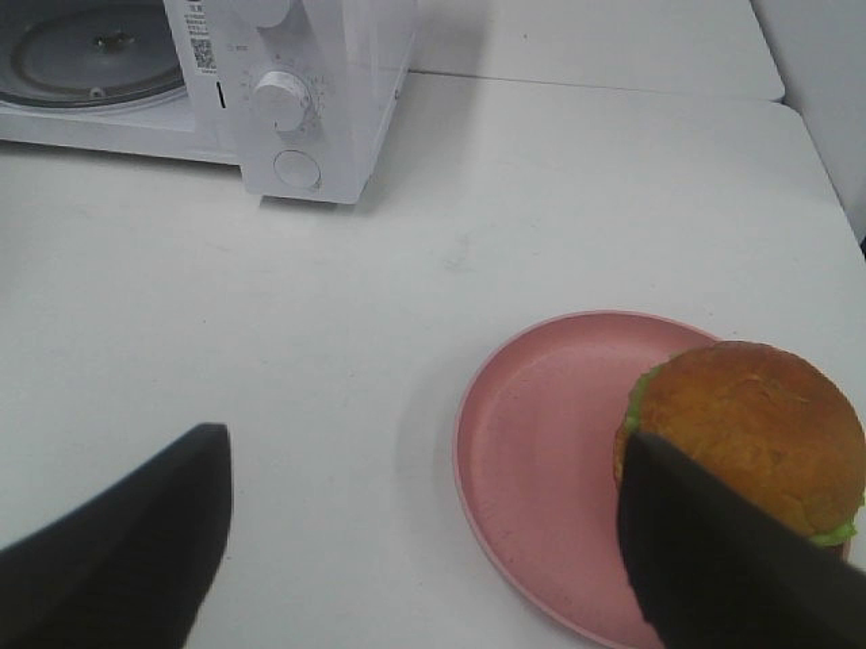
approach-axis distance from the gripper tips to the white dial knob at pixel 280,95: 37.1 centimeters
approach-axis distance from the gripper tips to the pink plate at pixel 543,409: 25.4 centimeters
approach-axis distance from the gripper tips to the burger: 16.3 centimeters
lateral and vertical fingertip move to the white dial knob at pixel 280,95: left 9.4 centimeters; up 3.9 centimeters
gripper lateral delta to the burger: right 14.3 centimeters
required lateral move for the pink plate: right
